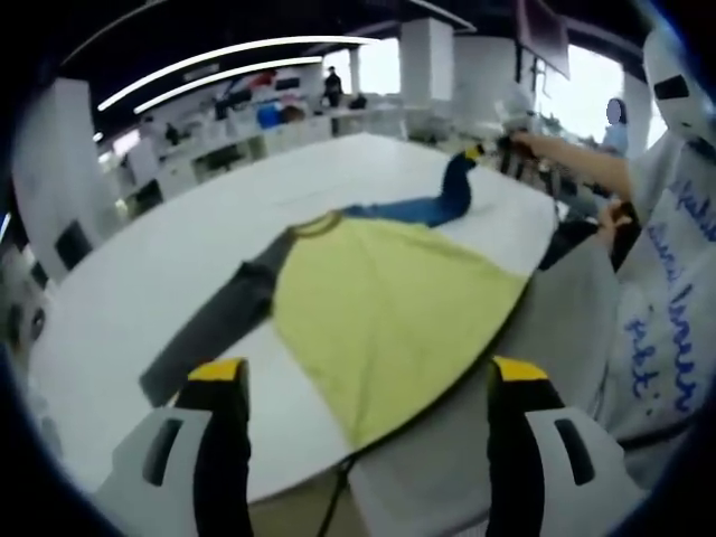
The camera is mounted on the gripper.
**Question:** How far does the point at x=392, y=425 sit from the point at x=484, y=77?
(a) 5372 mm (b) 11694 mm
**Answer:** a

**Question:** From where this photo was taken, how far away is the point at x=432, y=407?
(a) 486 mm (b) 236 mm (c) 998 mm
**Answer:** b

**Question:** For this image, is the camera closer to the point at x=357, y=349 or not, when compared with the point at x=464, y=94?
(a) Yes (b) No
**Answer:** a

**Question:** The point at x=393, y=458 is how far from the camera?
(a) 381 mm (b) 193 mm (c) 753 mm
**Answer:** b

**Question:** I need to know which of the point at x=392, y=425 and the point at x=484, y=77 is farther from the camera.
(a) the point at x=392, y=425 (b) the point at x=484, y=77
**Answer:** b

**Question:** So how far is the point at x=383, y=130 from the point at x=432, y=407?
(a) 1777 mm (b) 758 mm (c) 1161 mm (d) 2722 mm
**Answer:** d

**Question:** Find out if the point at x=383, y=130 is farther than 3400 mm from the camera
(a) No (b) Yes
**Answer:** a

**Question:** how far away is the point at x=357, y=349 from the point at x=393, y=458
(a) 15 mm (b) 32 mm (c) 150 mm (d) 70 mm
**Answer:** c

